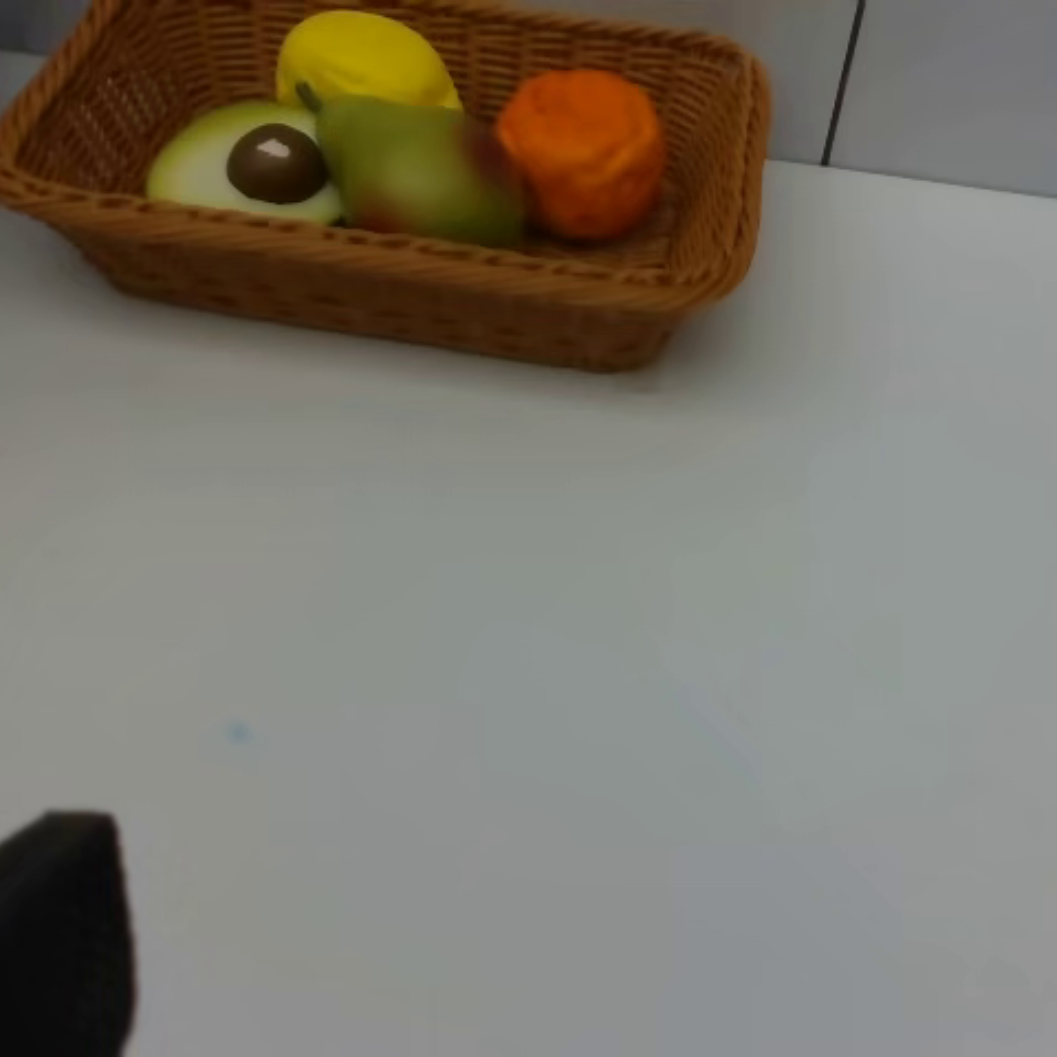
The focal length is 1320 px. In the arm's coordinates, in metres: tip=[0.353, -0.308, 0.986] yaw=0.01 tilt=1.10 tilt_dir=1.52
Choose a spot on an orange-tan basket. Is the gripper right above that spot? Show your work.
Orange-tan basket: at (580, 309)
Going straight down, the gripper lands: below the picture
Gap right in the picture ≈ 0.008 m
Gap up in the picture ≈ 0.328 m
Picture right, in the arm's axes = (cos(yaw), sin(yaw)) = (cos(0.01), sin(0.01)) = (1.000, 0.010)
Picture up, in the arm's axes = (-sin(yaw), cos(yaw)) = (-0.010, 1.000)
Move = gap right · picture right + gap up · picture up = 0.008 · (1.000, 0.010) + 0.328 · (-0.010, 1.000) = (0.005, 0.328) m
Goal = tip + move = (0.353, -0.308) + (0.005, 0.328) = (0.358, 0.020) m
Length of the move = √(0.005² + 0.328²) = 0.328 m
Lined up (within 0.02 m)? 0.328 ≥ 0.02, so no
